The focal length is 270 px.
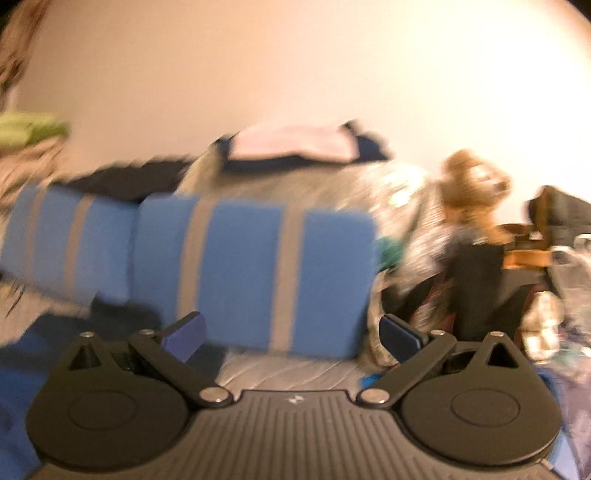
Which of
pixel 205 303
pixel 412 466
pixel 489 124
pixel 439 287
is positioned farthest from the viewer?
pixel 489 124

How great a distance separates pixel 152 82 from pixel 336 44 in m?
0.67

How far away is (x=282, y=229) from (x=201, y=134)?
51.2cm

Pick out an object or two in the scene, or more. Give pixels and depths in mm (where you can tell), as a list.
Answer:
- blue cloth [26,373]
- brown teddy bear [477,188]: 661 mm
- blue grey-striped pillows [244,273]: 579 mm

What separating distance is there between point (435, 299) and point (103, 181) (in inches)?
35.51

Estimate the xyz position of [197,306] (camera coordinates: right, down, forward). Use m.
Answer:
(-0.217, 0.130, 0.584)

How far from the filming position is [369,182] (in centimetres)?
67.4

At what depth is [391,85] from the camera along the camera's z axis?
2.428ft

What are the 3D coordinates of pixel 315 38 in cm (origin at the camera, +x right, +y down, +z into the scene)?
(7.2, -69.8, 71.1)

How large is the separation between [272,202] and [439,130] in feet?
2.05

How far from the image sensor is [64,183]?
0.62 m

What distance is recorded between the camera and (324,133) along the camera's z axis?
0.67m

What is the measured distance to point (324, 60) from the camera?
29.03 inches

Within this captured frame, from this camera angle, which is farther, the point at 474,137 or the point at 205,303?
the point at 474,137

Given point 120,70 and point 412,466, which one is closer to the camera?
point 412,466

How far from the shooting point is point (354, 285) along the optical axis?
0.57m

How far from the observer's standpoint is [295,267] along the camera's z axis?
57.7 cm

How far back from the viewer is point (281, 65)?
756 mm
